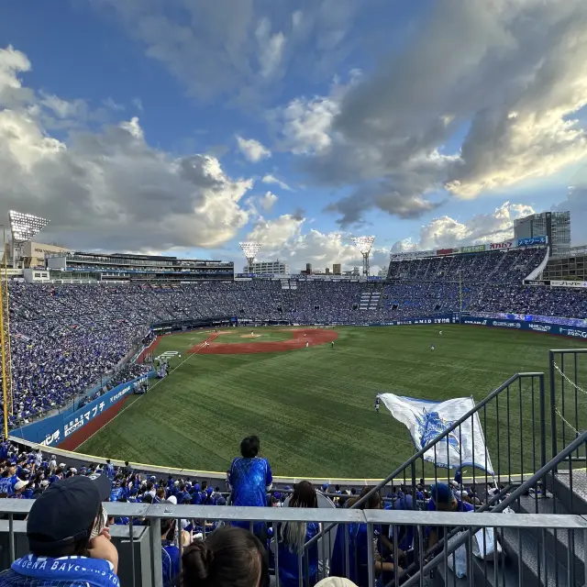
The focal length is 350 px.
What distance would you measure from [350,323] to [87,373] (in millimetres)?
47740

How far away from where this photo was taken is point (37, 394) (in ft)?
66.1

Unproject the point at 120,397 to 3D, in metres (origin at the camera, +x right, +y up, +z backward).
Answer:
(-11.68, -7.03, -23.44)

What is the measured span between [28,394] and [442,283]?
77.0 meters

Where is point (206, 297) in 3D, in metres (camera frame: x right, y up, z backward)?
(-18.77, -0.89, -75.12)

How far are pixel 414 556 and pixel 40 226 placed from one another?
51.4 metres

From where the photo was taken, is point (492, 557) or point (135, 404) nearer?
point (492, 557)

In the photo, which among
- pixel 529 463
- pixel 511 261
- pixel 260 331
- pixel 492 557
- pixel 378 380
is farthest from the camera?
pixel 511 261

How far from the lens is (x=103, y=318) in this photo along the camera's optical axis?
50.3 m

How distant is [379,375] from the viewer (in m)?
28.1

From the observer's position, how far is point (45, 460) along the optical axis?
555 inches

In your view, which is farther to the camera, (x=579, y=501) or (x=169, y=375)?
(x=169, y=375)

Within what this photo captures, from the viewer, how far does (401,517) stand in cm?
230

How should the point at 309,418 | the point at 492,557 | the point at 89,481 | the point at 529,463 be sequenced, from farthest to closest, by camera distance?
the point at 309,418
the point at 529,463
the point at 492,557
the point at 89,481

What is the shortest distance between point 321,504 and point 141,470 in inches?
503

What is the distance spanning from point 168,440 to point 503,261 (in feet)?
267

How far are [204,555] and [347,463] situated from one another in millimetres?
14780

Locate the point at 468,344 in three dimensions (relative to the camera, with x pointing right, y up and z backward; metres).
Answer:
(20.06, -5.84, -39.81)

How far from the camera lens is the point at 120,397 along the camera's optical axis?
23.4 m

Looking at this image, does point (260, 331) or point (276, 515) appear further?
point (260, 331)

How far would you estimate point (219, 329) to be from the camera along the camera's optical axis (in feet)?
203

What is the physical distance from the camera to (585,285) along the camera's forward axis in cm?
5578

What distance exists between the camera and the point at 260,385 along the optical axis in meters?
26.5
